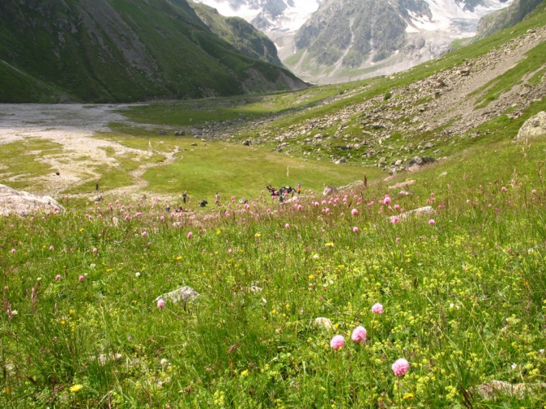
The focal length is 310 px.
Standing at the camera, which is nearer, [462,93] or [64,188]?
[64,188]

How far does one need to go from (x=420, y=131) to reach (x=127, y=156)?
60.5 m

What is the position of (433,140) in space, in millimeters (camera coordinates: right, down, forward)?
(31118, -12432, 59875)

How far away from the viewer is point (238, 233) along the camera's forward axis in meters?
8.03

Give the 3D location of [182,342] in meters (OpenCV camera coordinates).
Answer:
(-1.09, 1.67, 3.73)

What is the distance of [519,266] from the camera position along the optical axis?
148 inches

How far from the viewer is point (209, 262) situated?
622cm

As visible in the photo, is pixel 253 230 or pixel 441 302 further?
pixel 253 230

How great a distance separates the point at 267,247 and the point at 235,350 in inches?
136

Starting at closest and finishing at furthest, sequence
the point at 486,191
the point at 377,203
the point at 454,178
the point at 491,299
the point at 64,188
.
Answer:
the point at 491,299 → the point at 486,191 → the point at 377,203 → the point at 454,178 → the point at 64,188

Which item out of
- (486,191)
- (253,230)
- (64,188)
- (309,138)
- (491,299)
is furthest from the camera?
(309,138)

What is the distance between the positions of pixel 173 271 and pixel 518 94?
76.3 m

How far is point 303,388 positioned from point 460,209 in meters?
6.20

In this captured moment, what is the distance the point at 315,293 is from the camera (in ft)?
14.1

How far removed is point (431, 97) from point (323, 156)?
1375 inches

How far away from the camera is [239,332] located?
3512 mm

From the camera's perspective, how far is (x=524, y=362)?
8.45 ft

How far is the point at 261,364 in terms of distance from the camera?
3227mm

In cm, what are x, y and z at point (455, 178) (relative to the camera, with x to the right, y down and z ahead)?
(1193, -174, 2019)

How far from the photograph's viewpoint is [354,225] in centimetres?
715

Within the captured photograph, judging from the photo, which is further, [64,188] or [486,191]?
[64,188]

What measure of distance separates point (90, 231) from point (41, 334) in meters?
5.05

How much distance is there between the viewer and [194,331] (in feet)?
12.1
